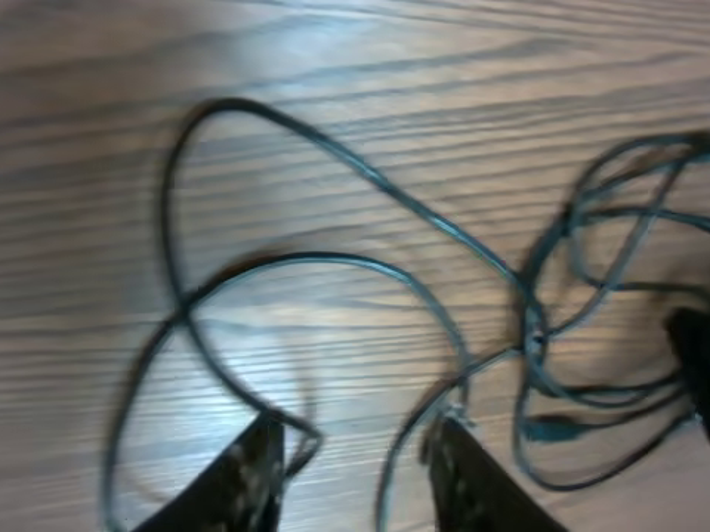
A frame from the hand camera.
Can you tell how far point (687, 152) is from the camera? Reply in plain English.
About 24.6 centimeters from the camera.

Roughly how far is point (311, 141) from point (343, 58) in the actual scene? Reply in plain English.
My estimate is 3.4 centimeters.

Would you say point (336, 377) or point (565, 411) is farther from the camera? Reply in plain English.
That would be point (565, 411).

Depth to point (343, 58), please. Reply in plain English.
Close to 18.8 centimeters.

